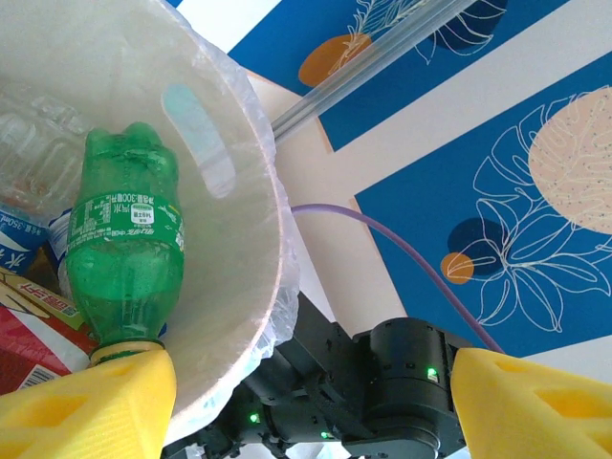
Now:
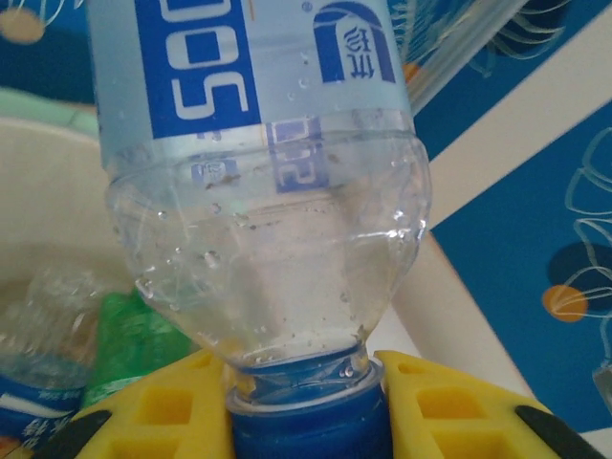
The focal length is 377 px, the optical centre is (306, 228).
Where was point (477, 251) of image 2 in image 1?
[394, 217]
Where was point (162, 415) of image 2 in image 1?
on the gripper
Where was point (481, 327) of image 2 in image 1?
[386, 286]
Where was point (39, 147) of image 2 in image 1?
out of view
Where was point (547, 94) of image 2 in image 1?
[473, 89]
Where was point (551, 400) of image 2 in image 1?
hidden
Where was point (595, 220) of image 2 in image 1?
[491, 200]
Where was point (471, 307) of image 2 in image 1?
[381, 267]
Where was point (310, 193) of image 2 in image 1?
out of view
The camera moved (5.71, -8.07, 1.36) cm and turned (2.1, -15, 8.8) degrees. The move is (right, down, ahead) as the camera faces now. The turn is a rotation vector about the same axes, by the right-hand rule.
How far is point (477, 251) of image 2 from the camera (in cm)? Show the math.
Match in image 1: (394, 217)
Lens distortion: small
Without the rotation = (394, 217) rotated by (-2.1, 15, -8.8) degrees = (505, 208)
Disparity in y = 208 - 251 = -43 px
Pixels from centre = 208 - 228 = -20 px
Depth = (focal length * move down - pixels from centre * move ahead) / disparity = (377 * (-8.07) - (-20) * 1.36) / (-43) = (-3042.39 - (-27.2)) / (-43) = -3015.19 / (-43) = 70.1 cm
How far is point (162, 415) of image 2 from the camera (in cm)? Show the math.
Match in image 1: it moves with the camera, so can't triangulate
Depth: about 6.5 cm
